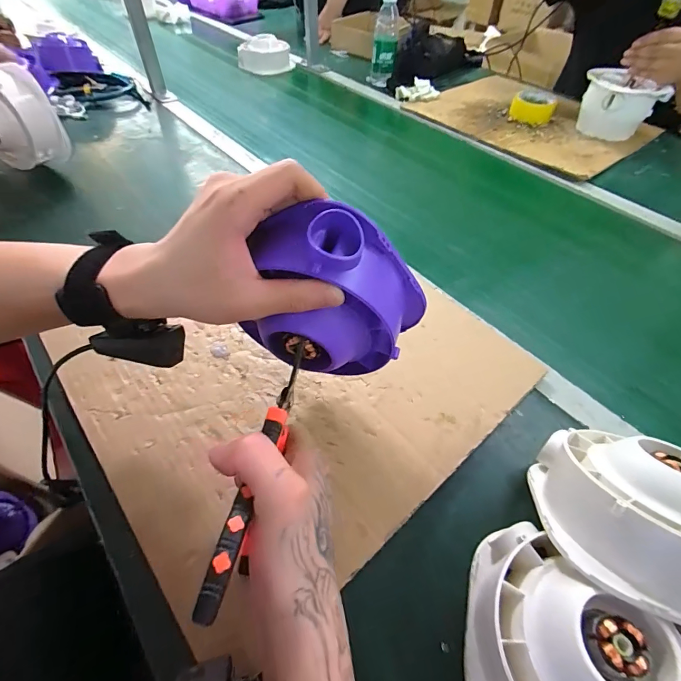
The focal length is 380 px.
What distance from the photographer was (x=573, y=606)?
0.736 feet

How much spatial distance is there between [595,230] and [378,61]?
27.97 inches

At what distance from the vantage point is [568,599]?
8.98 inches

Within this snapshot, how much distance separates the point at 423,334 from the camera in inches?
16.97

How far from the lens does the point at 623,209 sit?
0.66 m

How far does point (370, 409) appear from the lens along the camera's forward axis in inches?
14.41

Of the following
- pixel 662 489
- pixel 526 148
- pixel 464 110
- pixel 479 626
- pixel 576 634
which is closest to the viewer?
pixel 576 634

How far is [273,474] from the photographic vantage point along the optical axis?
19.0cm

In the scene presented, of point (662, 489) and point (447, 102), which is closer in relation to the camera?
point (662, 489)

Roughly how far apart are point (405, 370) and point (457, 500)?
132 millimetres

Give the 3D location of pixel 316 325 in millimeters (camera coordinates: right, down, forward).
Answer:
(-16, -10, 253)

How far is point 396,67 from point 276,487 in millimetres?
1142

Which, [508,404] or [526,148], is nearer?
[508,404]

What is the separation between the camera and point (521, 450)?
1.178ft

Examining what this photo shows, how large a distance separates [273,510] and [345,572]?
130mm

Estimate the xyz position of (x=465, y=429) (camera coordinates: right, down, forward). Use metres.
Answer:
(0.117, 0.083, 0.355)

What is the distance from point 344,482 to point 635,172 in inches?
33.17

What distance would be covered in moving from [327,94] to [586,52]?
0.71 m

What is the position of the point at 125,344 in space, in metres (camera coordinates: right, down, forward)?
(-0.169, 0.003, 0.297)

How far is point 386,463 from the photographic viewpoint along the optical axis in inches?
13.14

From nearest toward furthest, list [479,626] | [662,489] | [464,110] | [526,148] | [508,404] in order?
[662,489], [479,626], [508,404], [526,148], [464,110]

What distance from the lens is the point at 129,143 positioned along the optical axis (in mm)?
733

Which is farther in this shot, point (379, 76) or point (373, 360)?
point (379, 76)
